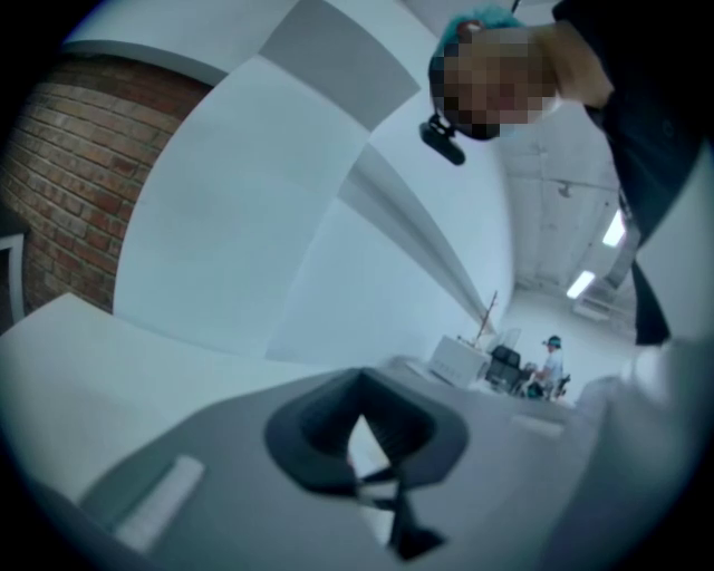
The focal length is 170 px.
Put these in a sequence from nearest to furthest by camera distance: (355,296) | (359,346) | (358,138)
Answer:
(358,138) → (355,296) → (359,346)

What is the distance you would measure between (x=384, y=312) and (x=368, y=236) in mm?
409

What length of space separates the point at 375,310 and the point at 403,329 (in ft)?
1.05

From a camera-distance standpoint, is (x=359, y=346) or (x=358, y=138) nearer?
(x=358, y=138)

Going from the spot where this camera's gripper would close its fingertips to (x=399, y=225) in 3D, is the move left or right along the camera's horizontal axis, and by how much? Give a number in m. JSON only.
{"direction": "right", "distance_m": 0.195}

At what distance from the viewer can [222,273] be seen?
298 millimetres

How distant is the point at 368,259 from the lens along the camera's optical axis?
722mm

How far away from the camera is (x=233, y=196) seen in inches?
10.70

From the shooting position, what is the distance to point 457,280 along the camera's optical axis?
1.34 metres

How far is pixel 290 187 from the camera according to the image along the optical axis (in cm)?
33.0

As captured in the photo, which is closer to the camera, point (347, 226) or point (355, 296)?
point (347, 226)

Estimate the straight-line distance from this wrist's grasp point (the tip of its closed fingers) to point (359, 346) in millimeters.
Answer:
777

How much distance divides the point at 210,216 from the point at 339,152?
0.34m

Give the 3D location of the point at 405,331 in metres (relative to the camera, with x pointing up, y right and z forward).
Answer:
(-0.306, 0.309, 1.054)

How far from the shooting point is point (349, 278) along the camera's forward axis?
0.69m

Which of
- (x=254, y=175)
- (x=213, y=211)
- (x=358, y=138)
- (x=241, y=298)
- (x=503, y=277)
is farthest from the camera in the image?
(x=503, y=277)

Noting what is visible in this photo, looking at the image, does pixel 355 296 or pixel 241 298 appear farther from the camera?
pixel 355 296

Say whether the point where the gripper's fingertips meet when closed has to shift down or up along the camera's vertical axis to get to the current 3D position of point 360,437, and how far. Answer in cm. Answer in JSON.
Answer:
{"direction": "down", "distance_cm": 27.0}

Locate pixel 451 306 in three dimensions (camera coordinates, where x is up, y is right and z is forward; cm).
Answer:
(-19.2, 84.2, 140.2)

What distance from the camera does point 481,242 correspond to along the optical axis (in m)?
1.12

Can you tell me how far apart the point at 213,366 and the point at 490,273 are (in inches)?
83.37

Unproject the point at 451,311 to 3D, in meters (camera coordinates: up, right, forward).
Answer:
(-0.248, 0.862, 1.433)

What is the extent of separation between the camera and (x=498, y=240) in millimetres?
1458

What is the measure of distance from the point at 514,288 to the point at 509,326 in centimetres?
107.0

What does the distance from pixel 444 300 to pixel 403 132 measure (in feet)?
3.90

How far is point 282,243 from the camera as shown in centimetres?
35.7

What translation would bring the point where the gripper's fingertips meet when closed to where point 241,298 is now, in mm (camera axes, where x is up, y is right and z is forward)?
(23, -270, 223)
